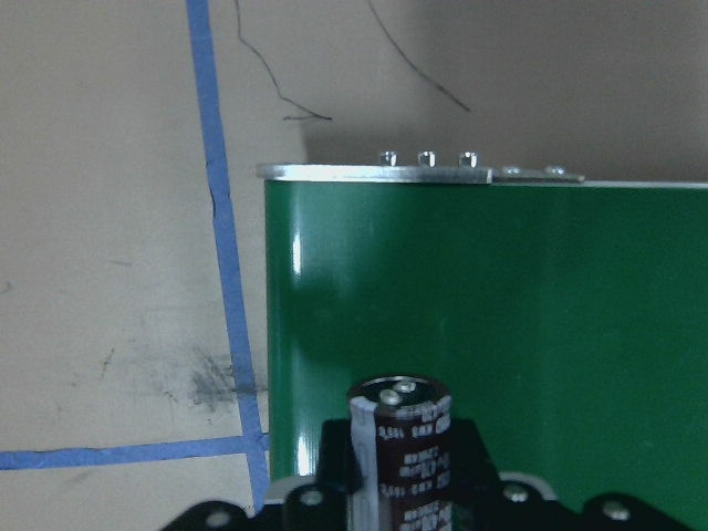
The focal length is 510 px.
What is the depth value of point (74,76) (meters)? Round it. 0.24 meters, roughly.
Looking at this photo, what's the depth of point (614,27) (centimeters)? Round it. About 23 centimeters.
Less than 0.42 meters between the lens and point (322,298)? Yes
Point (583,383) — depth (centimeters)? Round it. About 19 centimeters from the camera.
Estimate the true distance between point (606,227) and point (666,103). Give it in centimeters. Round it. approx 10 centimeters
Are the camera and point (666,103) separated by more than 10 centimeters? Yes
